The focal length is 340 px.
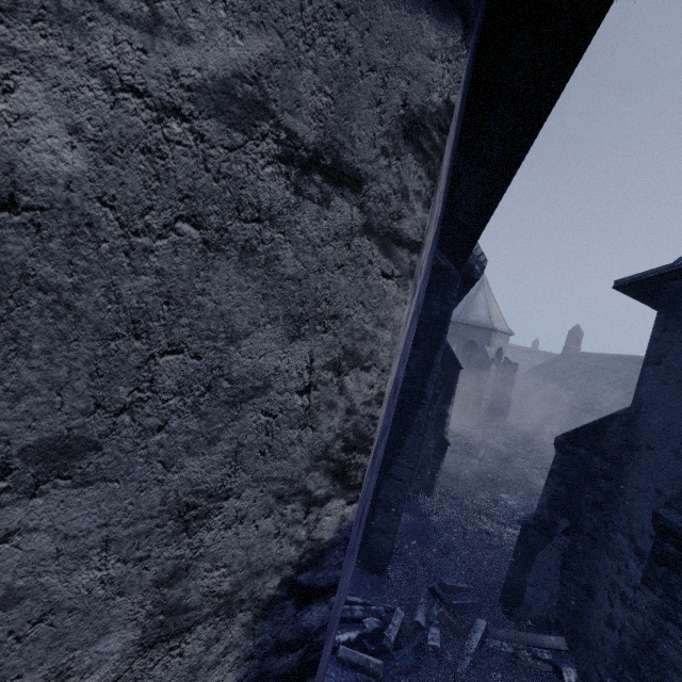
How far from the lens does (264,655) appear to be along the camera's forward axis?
1.50 metres

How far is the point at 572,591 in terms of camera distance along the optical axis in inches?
248

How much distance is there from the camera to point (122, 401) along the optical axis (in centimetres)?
101

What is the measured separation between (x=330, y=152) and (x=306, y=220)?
10.5 inches

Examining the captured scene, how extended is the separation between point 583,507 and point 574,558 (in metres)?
0.97

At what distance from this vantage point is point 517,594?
6840mm

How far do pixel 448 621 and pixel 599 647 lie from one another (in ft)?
7.77

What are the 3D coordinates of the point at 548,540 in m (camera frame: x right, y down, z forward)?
(4.03, 3.88, 6.63)

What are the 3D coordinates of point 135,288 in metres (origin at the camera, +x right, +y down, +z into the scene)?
(-0.59, -0.15, 0.98)

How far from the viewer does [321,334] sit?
1.37 metres

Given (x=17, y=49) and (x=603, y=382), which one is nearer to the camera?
(x=17, y=49)

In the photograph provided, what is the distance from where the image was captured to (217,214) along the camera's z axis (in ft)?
3.52

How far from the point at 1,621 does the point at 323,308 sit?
1320mm

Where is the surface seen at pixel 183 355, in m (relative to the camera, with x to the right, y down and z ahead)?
(-0.50, 0.05, 1.09)

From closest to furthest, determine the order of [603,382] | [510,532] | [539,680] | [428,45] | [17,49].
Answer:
1. [17,49]
2. [428,45]
3. [539,680]
4. [510,532]
5. [603,382]

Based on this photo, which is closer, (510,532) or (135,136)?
(135,136)

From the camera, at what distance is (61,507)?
97 centimetres

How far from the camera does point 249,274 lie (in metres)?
1.17

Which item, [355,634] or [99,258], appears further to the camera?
[355,634]

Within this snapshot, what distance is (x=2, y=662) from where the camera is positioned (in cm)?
96

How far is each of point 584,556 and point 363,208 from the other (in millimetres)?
7951

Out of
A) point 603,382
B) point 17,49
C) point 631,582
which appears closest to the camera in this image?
point 17,49

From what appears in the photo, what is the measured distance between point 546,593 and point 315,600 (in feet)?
24.1
